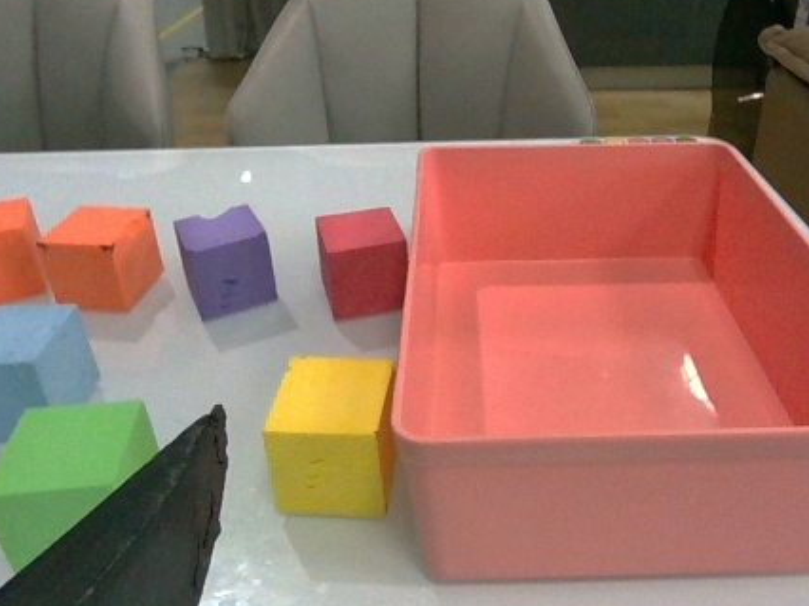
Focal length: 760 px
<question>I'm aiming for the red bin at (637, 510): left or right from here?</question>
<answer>Right.</answer>
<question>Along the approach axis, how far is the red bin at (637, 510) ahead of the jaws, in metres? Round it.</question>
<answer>Around 0.16 m.</answer>
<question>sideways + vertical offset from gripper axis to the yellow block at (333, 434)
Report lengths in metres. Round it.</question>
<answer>Left by 0.07 m, down by 0.20 m.</answer>
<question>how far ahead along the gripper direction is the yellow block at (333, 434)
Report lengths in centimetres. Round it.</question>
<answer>Around 21 cm.</answer>
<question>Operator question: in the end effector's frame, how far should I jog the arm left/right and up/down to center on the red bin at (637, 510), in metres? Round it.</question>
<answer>Right by 0.08 m, down by 0.20 m.</answer>
